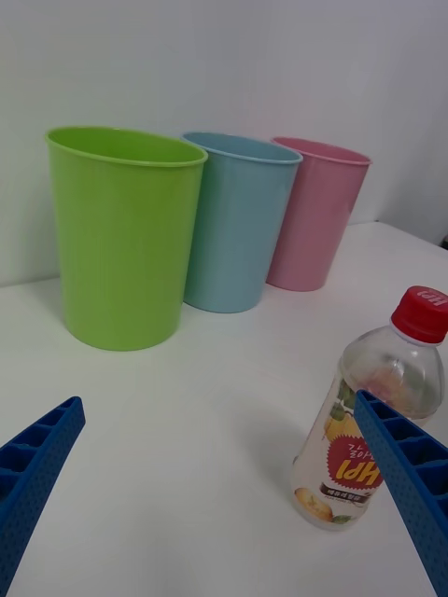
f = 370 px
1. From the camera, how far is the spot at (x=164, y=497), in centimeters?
29.8 cm
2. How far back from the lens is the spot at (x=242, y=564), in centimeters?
26.4 cm
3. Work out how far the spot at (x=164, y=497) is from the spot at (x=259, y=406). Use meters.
0.141 m
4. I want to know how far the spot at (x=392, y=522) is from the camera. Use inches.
12.1 in
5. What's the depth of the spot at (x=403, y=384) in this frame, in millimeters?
219 mm
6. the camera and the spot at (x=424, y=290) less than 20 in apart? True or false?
true
